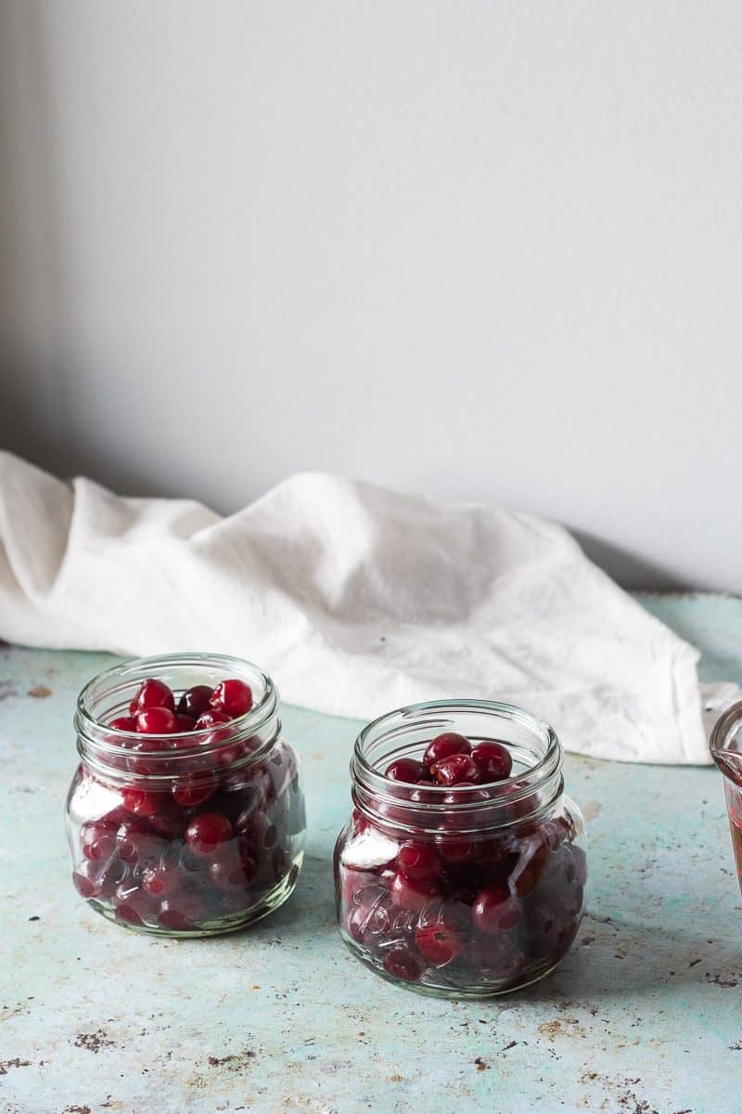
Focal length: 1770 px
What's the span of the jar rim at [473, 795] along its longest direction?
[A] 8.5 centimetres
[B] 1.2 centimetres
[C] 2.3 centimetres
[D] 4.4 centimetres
A

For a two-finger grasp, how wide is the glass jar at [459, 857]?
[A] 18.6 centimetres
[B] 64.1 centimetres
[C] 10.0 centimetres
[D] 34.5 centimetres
C

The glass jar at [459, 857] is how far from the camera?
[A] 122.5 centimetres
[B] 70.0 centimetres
B

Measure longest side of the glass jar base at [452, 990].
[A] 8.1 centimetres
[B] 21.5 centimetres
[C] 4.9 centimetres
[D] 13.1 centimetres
A

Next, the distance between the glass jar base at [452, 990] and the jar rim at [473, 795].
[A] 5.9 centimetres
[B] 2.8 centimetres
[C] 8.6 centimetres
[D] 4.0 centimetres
C

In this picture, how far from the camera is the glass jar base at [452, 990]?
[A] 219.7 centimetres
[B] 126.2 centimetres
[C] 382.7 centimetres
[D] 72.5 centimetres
D

